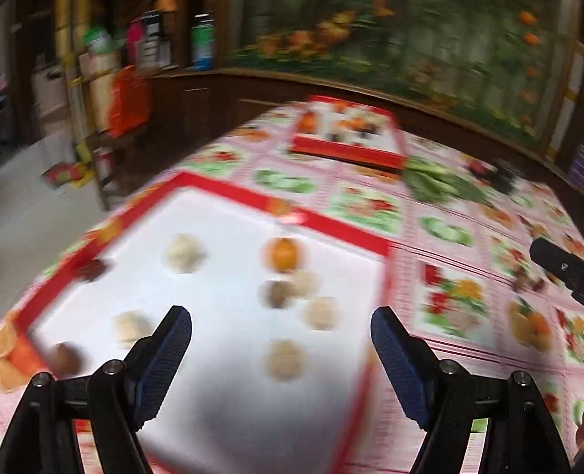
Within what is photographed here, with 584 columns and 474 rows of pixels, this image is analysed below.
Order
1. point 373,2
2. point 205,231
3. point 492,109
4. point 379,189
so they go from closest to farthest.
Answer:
point 205,231
point 379,189
point 373,2
point 492,109

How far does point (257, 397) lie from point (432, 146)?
655 millimetres

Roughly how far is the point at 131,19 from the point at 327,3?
1333 millimetres

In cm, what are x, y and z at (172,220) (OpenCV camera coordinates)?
(-13.2, -1.8, 29.1)

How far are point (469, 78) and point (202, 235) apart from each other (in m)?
1.457

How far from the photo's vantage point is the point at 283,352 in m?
0.181

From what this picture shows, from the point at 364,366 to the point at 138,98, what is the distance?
147.9 centimetres

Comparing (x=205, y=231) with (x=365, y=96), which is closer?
(x=205, y=231)

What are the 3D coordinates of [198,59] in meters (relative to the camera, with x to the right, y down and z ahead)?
(-0.480, -0.926, 1.196)

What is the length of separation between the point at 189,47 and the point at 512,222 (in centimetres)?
158.5

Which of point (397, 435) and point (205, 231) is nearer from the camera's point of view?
point (397, 435)

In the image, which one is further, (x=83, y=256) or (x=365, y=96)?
(x=365, y=96)

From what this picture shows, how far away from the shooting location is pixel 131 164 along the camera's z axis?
104.2 cm

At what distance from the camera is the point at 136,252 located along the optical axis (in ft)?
0.817

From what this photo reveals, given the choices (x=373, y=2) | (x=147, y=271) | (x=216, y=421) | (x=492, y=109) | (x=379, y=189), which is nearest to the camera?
(x=216, y=421)

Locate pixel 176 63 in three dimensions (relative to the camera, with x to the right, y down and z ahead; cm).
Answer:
(-63.7, -97.1, 125.9)

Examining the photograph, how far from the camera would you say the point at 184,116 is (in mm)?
1339

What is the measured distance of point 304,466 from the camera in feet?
0.449

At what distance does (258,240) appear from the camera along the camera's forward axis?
28.8 centimetres

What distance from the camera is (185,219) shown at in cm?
29.5

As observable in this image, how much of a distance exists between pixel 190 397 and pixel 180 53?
160.5 centimetres

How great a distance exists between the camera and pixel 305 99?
48.96 inches

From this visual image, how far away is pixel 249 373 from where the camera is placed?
0.599 feet
